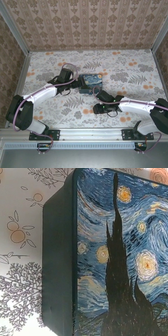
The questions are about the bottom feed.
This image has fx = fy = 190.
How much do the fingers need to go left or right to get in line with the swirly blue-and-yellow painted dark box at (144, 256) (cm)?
Best guess: 4.1 centimeters right.
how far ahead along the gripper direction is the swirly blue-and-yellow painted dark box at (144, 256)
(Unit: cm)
About 6.0 centimeters, forward only.
